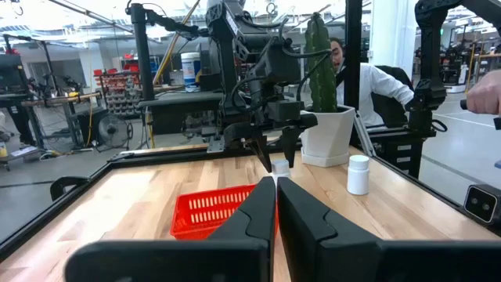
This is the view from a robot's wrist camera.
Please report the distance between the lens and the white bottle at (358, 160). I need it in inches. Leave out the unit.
18.9
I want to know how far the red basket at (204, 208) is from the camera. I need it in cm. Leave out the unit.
41.1
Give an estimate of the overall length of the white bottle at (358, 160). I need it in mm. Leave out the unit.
75
